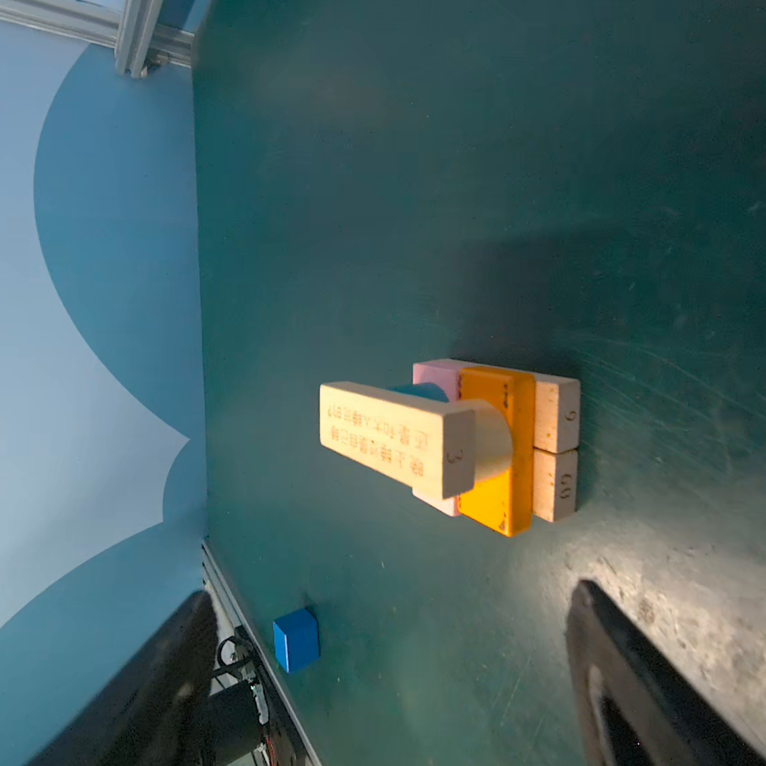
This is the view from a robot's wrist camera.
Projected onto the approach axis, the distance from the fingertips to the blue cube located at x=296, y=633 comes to 0.179m.
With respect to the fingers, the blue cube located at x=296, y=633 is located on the left.
